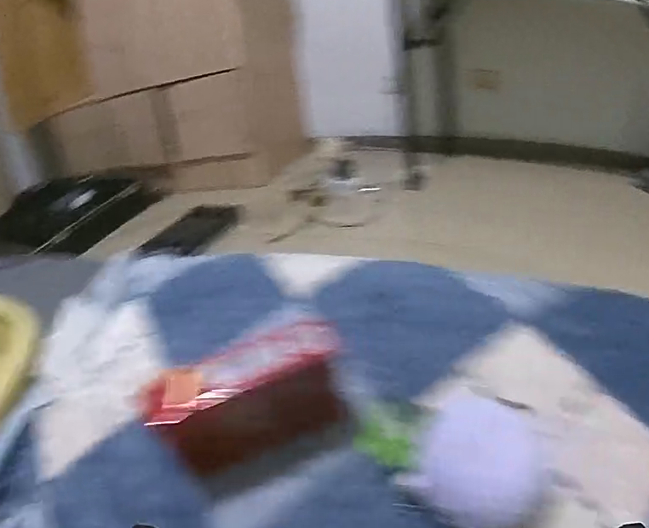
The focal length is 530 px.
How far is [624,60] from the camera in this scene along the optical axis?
1509mm

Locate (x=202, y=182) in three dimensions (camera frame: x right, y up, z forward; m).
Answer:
(-0.481, 0.330, 2.025)

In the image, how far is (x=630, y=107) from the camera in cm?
158.1

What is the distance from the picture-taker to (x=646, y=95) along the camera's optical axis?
5.018 feet

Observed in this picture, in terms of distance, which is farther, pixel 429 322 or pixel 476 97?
pixel 476 97

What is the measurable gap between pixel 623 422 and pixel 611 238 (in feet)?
4.084

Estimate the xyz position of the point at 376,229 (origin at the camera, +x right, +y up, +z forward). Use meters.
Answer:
(0.146, 0.098, 1.485)

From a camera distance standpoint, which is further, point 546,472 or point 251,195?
point 251,195

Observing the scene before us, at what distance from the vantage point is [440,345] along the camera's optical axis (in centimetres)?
29.9

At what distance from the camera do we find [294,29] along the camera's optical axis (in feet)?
6.456

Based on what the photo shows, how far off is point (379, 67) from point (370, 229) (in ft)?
2.678

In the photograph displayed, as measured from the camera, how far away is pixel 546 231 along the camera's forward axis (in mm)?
1352

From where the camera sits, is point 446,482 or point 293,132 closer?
point 446,482

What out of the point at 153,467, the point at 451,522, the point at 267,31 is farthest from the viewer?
the point at 267,31

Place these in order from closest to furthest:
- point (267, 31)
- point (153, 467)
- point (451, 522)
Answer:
1. point (451, 522)
2. point (153, 467)
3. point (267, 31)

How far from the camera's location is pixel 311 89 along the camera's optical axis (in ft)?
6.910

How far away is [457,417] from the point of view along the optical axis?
0.221 meters

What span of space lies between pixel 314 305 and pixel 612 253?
1142 millimetres

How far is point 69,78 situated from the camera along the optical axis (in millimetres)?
2122

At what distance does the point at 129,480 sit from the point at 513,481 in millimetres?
204

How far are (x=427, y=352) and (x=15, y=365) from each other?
306 millimetres

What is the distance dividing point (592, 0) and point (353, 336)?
1.723 m

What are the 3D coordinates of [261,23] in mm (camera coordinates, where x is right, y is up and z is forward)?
(-244, 888, 1772)
